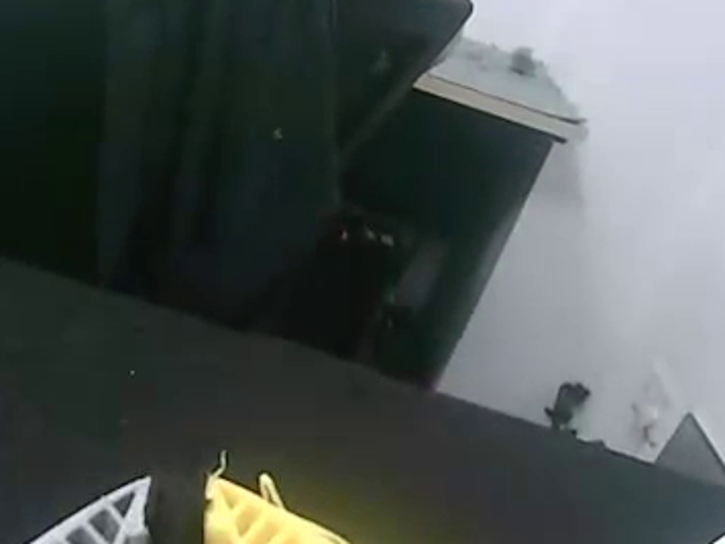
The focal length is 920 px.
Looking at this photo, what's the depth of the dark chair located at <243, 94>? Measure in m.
The camera is 0.625m from the dark chair located at <243, 94>.
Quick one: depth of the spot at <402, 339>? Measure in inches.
It's 88.9in away.
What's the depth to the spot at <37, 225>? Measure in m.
Its depth is about 0.695m.
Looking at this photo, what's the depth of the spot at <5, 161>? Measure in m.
It's roughly 0.681m from the lens.
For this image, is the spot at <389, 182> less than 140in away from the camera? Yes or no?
yes
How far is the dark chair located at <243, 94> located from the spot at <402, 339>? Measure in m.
Roughly 1.666m in a straight line.
